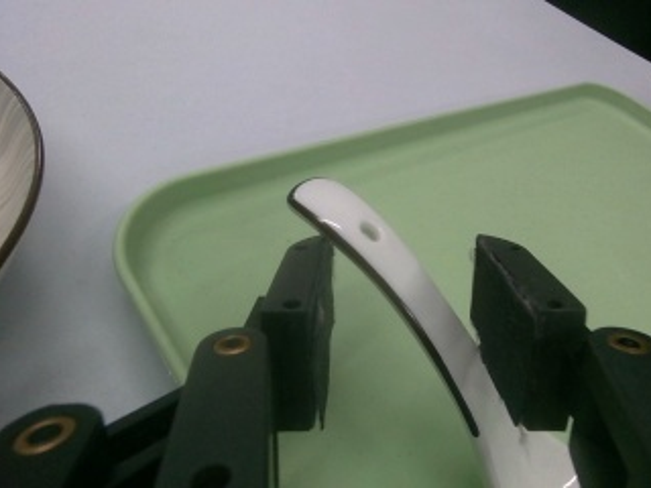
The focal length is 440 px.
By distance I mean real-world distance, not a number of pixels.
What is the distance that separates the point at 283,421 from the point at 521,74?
1.156ft

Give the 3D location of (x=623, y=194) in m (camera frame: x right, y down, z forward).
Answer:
(0.175, -0.029, 0.245)

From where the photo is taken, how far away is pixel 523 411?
71mm

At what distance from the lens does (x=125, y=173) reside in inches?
6.61

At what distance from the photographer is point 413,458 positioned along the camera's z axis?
0.12 m

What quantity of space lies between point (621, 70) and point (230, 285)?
0.47 metres

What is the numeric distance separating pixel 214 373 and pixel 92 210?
0.11 meters

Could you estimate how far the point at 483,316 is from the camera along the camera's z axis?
0.09 meters

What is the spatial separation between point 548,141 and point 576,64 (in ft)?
0.63

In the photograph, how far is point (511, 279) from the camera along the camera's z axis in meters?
0.08

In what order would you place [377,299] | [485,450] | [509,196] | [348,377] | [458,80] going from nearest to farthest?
1. [485,450]
2. [348,377]
3. [377,299]
4. [509,196]
5. [458,80]

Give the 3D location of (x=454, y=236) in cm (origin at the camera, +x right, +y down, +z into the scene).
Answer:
(5.5, -0.3, 18.3)

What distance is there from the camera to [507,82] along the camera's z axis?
32.1 cm

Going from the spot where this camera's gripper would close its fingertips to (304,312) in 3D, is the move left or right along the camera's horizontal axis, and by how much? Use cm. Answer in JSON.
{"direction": "left", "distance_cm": 2.2}

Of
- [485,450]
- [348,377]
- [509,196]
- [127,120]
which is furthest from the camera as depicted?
[509,196]

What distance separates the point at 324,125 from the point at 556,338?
17.5 cm

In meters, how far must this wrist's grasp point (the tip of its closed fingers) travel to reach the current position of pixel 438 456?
0.05

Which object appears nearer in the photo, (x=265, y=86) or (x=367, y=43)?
(x=265, y=86)

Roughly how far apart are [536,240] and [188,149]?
157 millimetres

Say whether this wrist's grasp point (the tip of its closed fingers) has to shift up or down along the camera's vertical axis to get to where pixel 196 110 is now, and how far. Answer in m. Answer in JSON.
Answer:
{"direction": "up", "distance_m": 0.068}

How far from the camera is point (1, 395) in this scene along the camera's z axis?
0.11 meters

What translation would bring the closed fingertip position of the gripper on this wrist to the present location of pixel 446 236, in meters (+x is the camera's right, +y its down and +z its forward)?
(0.032, -0.010, 0.069)

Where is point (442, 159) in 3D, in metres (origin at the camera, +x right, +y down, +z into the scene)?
(0.059, -0.043, 0.220)

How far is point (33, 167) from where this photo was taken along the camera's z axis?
4.59 inches

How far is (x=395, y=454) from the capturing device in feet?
0.39

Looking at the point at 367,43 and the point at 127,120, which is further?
the point at 367,43

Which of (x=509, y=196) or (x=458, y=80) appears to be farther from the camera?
(x=458, y=80)
